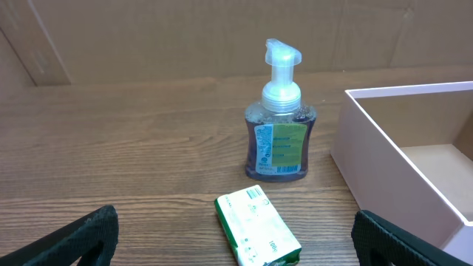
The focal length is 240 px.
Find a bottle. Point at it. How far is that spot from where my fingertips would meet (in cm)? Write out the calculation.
Where the fingertips would meet: pixel (235, 218), depth ≈ 9.5 cm
Bottle: pixel (279, 117), depth ≈ 25.4 cm
Forward = object depth - fingertip depth = 25.4 - 9.5 = 15.9 cm
Right of the fingertips ≈ 4.5 cm
Down from the fingertips ≈ -5.1 cm
Total distance = √(forward² + right² + down²) = √(15.9² + 4.5² + (-5.1)²) = 17.3 cm
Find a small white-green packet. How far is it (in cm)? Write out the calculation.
Position in the image: (264, 244)
Edges: (230, 242), (281, 220)
Span in pixels = √((281 - 230)² + (242 - 220)²) = 56 px
Real span ≈ 5.5 cm
Distance = focal length · real span / span in pixels = 240 · 5.5 / 56 = 23.6 cm
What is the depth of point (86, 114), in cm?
48.2
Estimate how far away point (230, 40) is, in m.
0.54
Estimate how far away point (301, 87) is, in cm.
52.9
